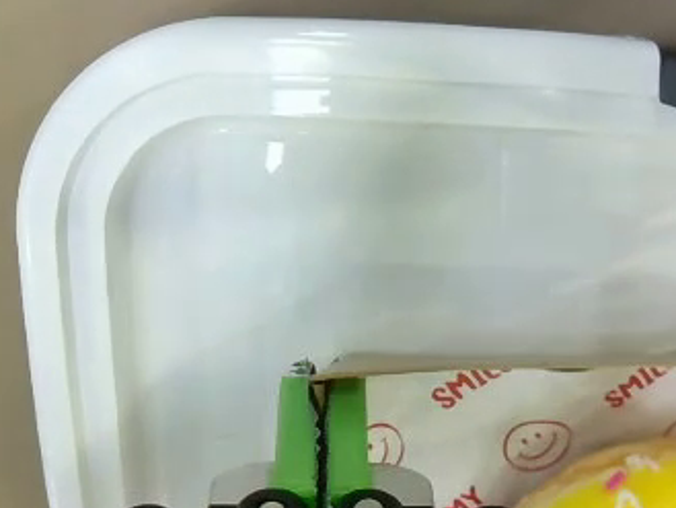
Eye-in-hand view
farther object (pixel column 407, row 93 | pixel column 298, row 264)	pixel column 298, row 264
nearest pick (pixel column 111, row 393, pixel column 506, row 77)	pixel column 506, row 77
pixel column 633, row 426 to pixel column 111, row 393 straight line	128mm
